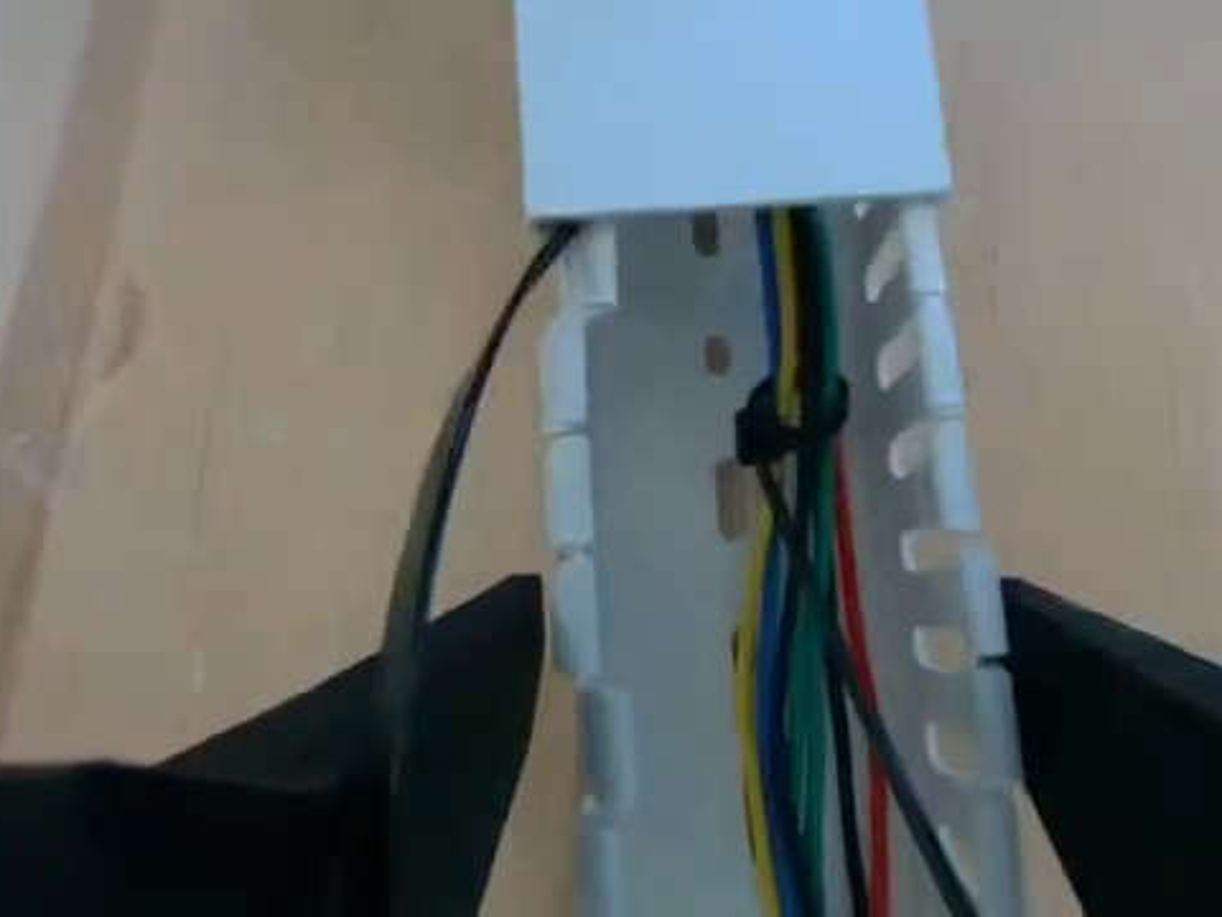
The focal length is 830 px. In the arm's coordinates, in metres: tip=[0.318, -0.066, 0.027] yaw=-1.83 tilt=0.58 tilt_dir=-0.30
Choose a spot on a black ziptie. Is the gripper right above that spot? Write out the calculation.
Black ziptie: at (782, 434)
Going straight down, the gripper lands at: (713, 624)
Offset right in the image ≈ 0.008 m
Offset up in the image ≈ 0.026 m
Image right, in the arm's axes = (cos(yaw), sin(yaw)) = (cos(-1.83), sin(-1.83)) = (-0.256, -0.967)
Image up, in the arm's axes = (-sin(yaw), cos(yaw)) = (0.967, -0.256)
Move = offset right × image right + offset up × image up = 0.008 × (-0.256, -0.967) + 0.026 × (0.967, -0.256) = (0.023, -0.014) m
Target = tip + move = (0.318, -0.066) + (0.023, -0.014) = (0.341, -0.080) m
Distance to move = √(0.023² + (-0.014)²) = 0.027 m
Lined up (within 0.02 m)? 0.027 ≥ 0.02, so no
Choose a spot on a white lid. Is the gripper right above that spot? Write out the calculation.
White lid: at (729, 103)
Going straight down, the gripper lands at: (713, 624)
Offset right in the image ≈ -0.003 m
Offset up in the image ≈ 0.057 m
Image right, in the arm's axes = (cos(yaw), sin(yaw)) = (cos(-1.83), sin(-1.83)) = (-0.256, -0.967)
Image up, in the arm's axes = (-sin(yaw), cos(yaw)) = (0.967, -0.256)
Move = offset right × image right + offset up × image up = -0.003 × (-0.256, -0.967) + 0.057 × (0.967, -0.256) = (0.056, -0.012) m
Target = tip + move = (0.318, -0.066) + (0.056, -0.012) = (0.374, -0.078) m
Distance to move = √(0.056² + (-0.012)²) = 0.057 m
Lined up (within 0.02 m)? 0.057 ≥ 0.02, so no
